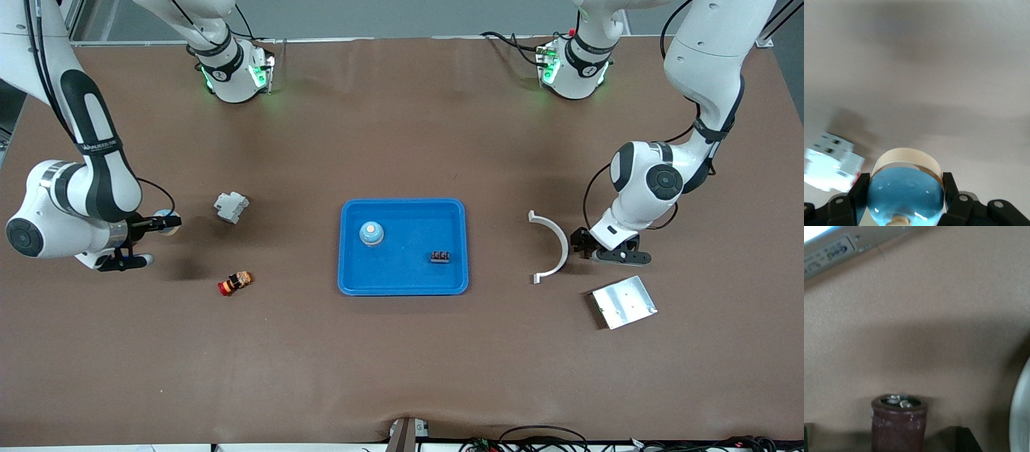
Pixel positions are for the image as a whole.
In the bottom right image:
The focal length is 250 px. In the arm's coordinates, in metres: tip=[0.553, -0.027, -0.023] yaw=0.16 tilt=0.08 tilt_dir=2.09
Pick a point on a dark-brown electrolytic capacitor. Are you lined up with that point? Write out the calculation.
Dark-brown electrolytic capacitor: pixel (898, 438)
Where the gripper would land: (881, 441)
Offset right in the picture ≈ 0.013 m
Offset up in the picture ≈ 0.018 m
Picture right, in the arm's axes = (cos(yaw), sin(yaw)) = (cos(0.16), sin(0.16)) = (0.987, 0.159)
Picture up, in the arm's axes = (-sin(yaw), cos(yaw)) = (-0.159, 0.987)
Move = offset right × picture right + offset up × picture up = 0.013 × (0.987, 0.159) + 0.018 × (-0.159, 0.987) = (0.010, 0.020) m
Target = tip + move = (0.553, -0.027) + (0.010, 0.020) = (0.563, -0.007) m
Distance to move = √(0.010² + 0.020²) = 0.022 m
Lined up (within 0.02 m)? 0.022 ≥ 0.02, so no
